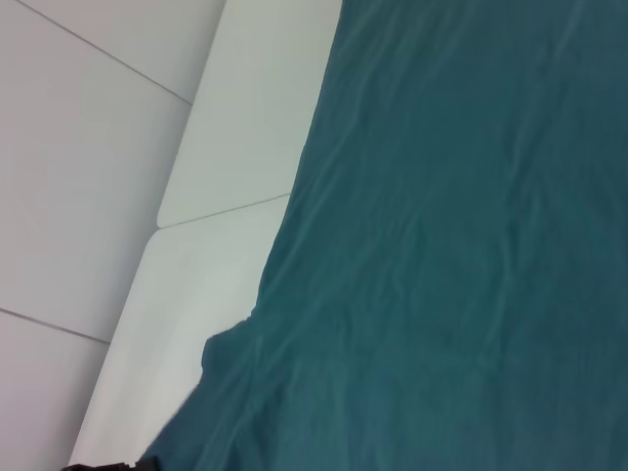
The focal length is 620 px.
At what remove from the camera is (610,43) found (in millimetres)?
401

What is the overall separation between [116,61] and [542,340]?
0.749 metres

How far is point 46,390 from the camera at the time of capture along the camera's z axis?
791 millimetres

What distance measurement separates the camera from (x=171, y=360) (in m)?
0.675

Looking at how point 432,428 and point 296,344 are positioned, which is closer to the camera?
point 432,428

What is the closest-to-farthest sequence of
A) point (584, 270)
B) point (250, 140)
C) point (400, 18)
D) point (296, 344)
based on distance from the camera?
1. point (584, 270)
2. point (296, 344)
3. point (400, 18)
4. point (250, 140)

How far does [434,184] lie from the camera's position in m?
0.471

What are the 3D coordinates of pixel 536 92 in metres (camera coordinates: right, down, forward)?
(0.153, -0.099, 0.431)

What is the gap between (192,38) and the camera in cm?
98.1

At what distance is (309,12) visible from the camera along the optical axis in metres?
0.761

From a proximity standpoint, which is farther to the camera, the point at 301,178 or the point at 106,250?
the point at 106,250

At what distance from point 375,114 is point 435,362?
0.252 m

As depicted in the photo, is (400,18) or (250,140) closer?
(400,18)

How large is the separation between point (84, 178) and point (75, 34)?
20.0 centimetres

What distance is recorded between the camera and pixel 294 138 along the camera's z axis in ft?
2.181

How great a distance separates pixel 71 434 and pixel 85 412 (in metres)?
0.032

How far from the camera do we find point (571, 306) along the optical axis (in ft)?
1.142

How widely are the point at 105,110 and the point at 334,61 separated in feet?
1.259

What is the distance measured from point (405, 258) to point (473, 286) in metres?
0.070

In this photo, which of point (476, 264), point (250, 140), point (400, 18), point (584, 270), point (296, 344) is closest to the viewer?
point (584, 270)

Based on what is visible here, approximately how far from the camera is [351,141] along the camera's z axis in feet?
1.888

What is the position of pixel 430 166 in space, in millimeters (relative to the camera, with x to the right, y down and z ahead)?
(91, -54, 482)

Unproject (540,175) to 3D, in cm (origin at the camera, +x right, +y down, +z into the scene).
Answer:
(14.5, -3.9, 40.1)
